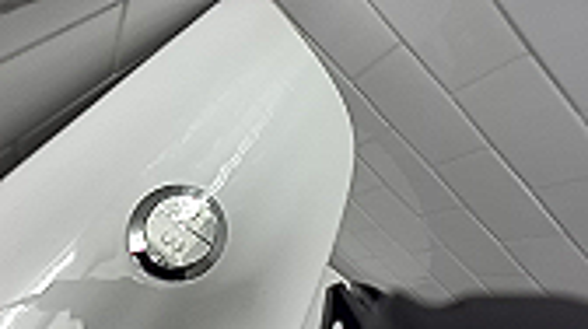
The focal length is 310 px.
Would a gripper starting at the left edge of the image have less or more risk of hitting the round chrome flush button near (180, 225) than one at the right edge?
more
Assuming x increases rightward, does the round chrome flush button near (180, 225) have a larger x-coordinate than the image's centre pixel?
no
